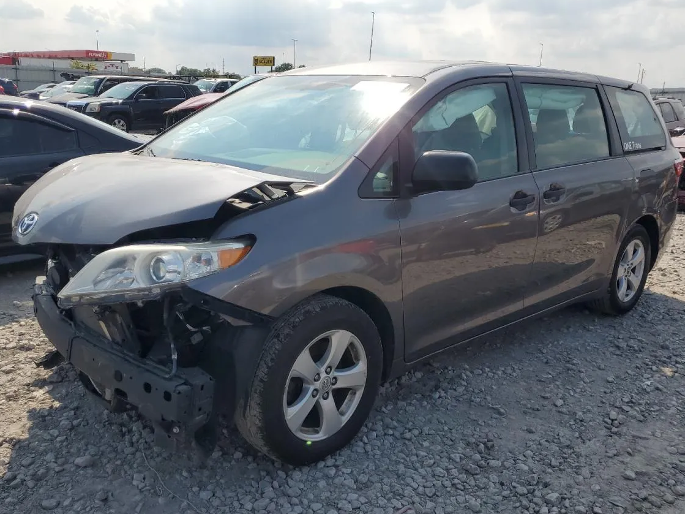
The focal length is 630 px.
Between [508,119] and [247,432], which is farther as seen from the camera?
[508,119]

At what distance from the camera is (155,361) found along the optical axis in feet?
8.38

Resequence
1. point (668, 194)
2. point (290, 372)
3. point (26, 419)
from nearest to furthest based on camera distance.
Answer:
point (290, 372), point (26, 419), point (668, 194)

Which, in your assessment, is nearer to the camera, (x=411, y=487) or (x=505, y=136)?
(x=411, y=487)

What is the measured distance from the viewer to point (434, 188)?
305 centimetres

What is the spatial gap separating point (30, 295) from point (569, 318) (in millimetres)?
4304

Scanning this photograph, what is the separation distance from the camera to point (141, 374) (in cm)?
246

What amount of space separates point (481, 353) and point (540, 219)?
3.36ft

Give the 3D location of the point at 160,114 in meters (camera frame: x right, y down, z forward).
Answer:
(-5.24, -4.08, 17.99)

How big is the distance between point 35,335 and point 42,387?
0.78 metres

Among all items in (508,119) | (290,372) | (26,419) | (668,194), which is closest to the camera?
(290,372)

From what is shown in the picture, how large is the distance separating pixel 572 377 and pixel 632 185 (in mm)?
1563

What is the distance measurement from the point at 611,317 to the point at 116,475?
3960 millimetres

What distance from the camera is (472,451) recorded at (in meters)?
3.14

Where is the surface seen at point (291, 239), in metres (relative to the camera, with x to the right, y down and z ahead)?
(-0.21, -0.07, 2.62)

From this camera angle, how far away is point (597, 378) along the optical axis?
4.06 m

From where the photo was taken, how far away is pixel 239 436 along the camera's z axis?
3.13 meters

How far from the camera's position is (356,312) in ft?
9.36

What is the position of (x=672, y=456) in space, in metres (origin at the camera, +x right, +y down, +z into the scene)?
(1.67, 1.01, 3.22)

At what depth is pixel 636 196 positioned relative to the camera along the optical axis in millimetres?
4722

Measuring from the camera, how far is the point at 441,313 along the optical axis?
335 cm

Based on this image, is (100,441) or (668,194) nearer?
(100,441)

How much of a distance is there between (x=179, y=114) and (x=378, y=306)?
14.0 m
